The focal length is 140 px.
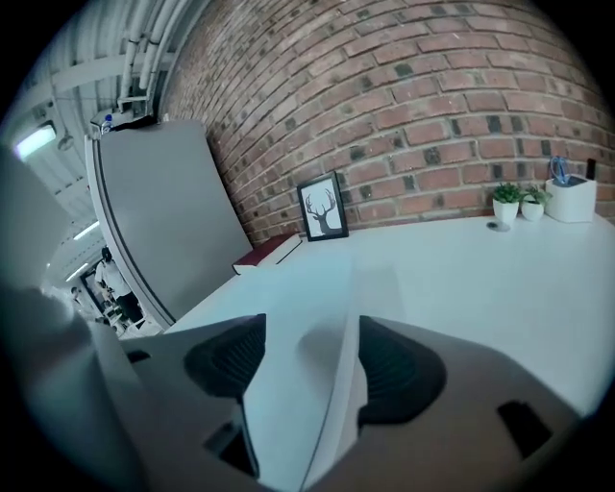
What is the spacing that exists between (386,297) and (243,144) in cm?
74.3

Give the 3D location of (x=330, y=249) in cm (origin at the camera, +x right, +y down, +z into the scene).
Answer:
(5.6, 1.3, 41.1)

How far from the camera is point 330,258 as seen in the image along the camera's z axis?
1.183 ft

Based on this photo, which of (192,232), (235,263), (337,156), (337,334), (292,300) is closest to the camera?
(337,334)

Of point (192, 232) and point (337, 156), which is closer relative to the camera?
point (337, 156)

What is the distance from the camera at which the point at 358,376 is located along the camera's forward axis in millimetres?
113

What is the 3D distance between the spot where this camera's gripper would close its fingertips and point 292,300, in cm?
17.1

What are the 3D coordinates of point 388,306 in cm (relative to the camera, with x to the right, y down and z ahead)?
(10.9, 8.5, 17.9)

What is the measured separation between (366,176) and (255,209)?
1.791 feet

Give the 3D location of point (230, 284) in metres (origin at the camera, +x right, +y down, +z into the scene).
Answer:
(-0.264, 0.132, 0.433)

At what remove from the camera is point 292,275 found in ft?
1.157

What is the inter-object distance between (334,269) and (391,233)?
0.193 meters

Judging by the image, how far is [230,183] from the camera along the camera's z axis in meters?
0.702

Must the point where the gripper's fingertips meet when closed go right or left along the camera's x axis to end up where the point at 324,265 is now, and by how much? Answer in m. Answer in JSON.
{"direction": "right", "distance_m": 0.040}

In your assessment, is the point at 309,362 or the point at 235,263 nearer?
the point at 309,362

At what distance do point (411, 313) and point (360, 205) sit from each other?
0.348 m

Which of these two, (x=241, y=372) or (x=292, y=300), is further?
(x=292, y=300)

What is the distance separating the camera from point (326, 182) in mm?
433

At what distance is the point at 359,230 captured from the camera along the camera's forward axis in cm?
45.9

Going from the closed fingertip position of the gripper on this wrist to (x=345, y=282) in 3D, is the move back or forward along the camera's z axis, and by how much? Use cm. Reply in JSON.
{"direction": "forward", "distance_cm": 15.4}

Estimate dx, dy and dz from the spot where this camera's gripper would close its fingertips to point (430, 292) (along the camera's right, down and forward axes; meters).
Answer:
(0.176, 0.014, 0.057)

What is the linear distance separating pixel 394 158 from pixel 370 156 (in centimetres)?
6.5

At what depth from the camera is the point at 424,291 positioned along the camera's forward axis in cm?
17.0

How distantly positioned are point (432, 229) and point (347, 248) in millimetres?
226

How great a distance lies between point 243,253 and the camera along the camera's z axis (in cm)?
71.2

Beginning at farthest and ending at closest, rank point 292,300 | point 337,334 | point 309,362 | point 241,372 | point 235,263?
point 235,263
point 292,300
point 337,334
point 309,362
point 241,372

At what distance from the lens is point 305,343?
0.172 metres
